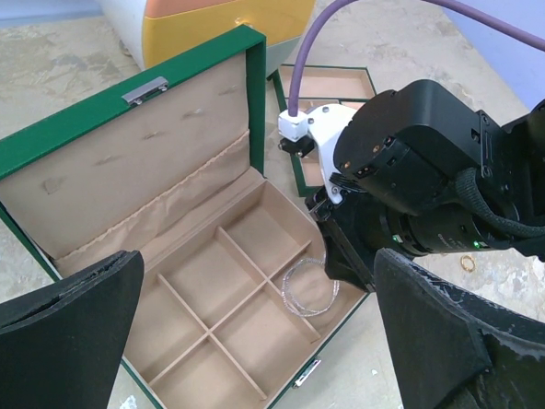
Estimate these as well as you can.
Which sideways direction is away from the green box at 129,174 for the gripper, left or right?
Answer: right
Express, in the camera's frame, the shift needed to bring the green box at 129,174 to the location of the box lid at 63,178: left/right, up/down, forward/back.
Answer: 26mm left, 4mm down, 47mm back
